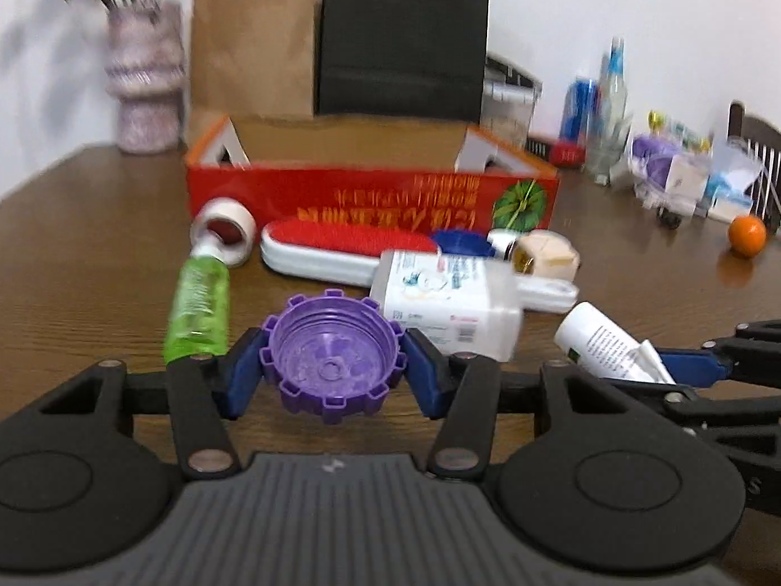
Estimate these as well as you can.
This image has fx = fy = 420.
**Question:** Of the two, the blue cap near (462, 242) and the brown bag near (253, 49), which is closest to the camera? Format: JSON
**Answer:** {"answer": "blue cap"}

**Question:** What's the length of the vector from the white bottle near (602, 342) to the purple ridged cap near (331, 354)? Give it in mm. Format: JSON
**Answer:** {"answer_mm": 130}

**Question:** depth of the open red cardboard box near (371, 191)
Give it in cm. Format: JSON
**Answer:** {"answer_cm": 33.3}

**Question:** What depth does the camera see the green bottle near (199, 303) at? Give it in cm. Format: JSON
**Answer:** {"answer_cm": 22.1}

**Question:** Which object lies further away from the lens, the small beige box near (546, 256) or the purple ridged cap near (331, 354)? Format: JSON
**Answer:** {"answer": "small beige box"}

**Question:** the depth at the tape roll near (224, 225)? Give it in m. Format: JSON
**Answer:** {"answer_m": 0.308}

